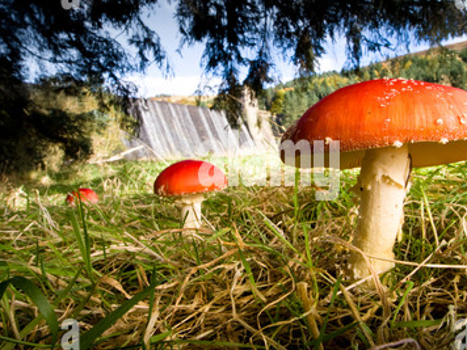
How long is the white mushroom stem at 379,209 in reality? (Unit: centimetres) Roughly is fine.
~11 cm

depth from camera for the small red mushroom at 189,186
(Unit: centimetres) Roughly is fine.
~45 cm

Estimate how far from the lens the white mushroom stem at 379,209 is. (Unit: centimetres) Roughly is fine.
~28 cm

